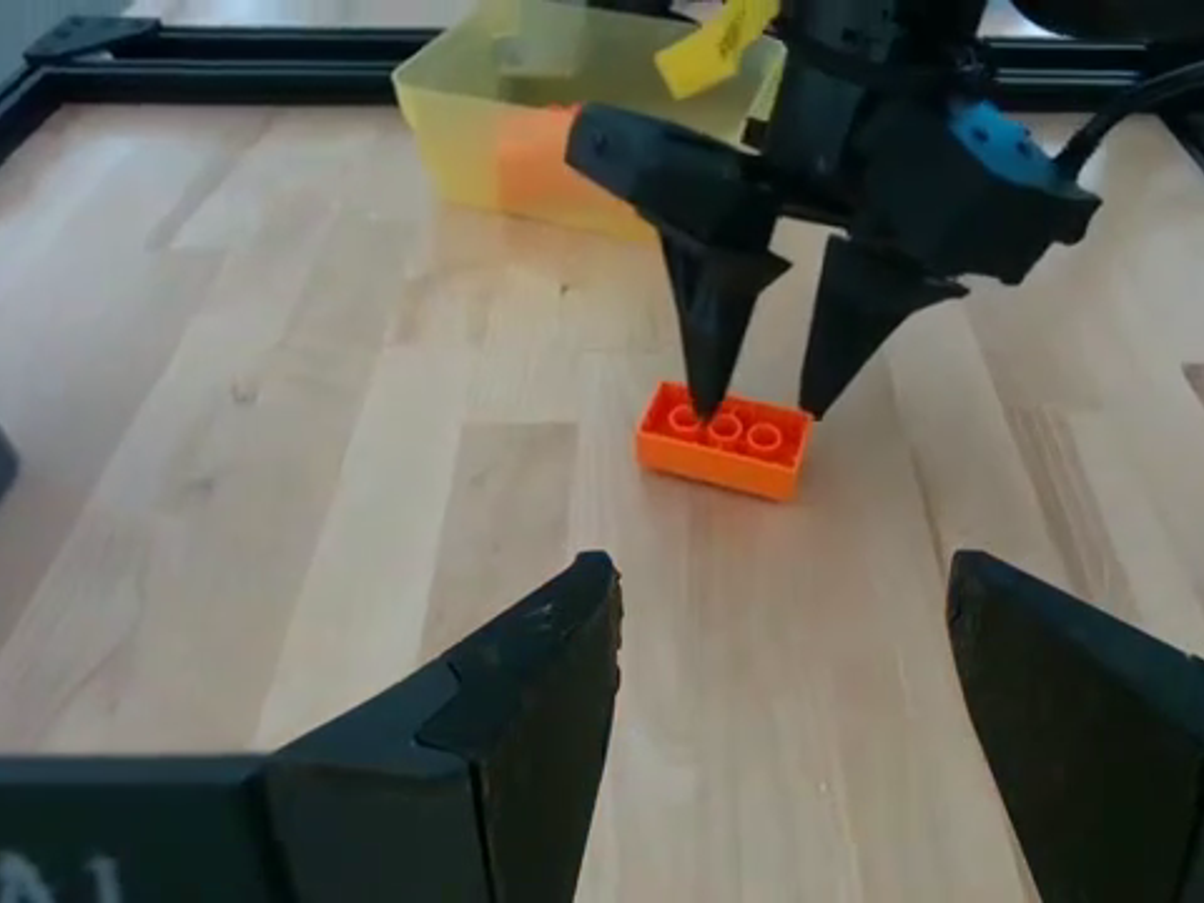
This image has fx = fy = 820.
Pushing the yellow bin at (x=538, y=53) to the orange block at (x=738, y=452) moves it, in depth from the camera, closer
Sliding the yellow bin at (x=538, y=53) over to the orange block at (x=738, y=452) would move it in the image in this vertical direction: down.
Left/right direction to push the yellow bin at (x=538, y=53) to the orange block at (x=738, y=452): right.
